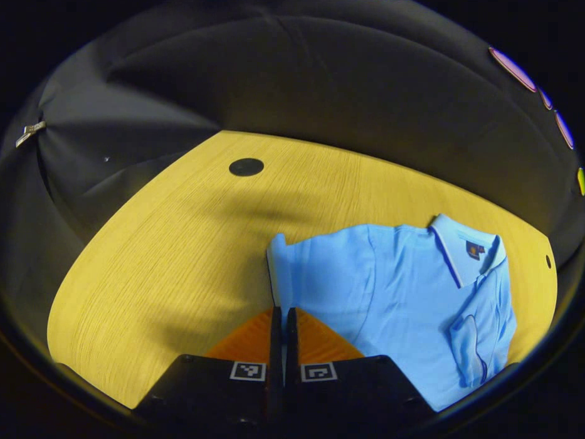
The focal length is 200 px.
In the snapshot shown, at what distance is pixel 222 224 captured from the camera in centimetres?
22.1

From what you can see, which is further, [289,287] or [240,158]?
[240,158]

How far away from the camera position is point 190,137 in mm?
350

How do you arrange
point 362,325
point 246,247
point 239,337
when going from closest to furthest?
point 239,337
point 362,325
point 246,247

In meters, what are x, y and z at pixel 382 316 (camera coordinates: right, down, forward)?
(0.088, 0.105, 0.159)

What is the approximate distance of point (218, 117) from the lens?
328mm

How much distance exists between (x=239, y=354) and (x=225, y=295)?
0.098 metres

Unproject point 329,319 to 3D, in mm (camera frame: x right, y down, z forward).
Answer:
(34, 100, 156)

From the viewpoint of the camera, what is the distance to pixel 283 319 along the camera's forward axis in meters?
0.129

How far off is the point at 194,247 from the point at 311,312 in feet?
0.464

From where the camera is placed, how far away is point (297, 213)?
9.45 inches

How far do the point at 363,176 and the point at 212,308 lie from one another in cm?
28.9

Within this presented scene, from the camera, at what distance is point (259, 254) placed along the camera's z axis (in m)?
0.201

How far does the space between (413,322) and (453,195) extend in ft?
0.965

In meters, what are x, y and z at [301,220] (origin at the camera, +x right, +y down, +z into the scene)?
(0.011, 0.001, 0.234)

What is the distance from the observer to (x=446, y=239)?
0.213 metres

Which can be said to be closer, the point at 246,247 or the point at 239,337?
the point at 239,337

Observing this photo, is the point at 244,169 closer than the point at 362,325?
No

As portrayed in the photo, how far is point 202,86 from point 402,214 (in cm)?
40.8

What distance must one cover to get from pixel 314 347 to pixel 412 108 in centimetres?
35.4

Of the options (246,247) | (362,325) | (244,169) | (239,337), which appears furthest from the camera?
(244,169)

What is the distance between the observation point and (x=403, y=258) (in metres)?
0.204

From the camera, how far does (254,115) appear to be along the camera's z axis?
314mm
